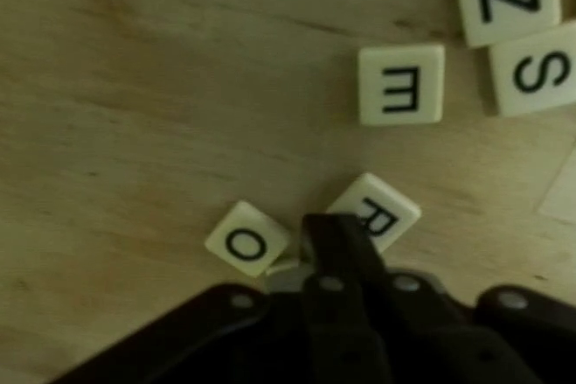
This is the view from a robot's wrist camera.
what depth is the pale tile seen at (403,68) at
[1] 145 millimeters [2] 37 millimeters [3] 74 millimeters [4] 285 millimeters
[1]
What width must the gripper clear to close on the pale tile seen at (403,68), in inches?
0.7 inches
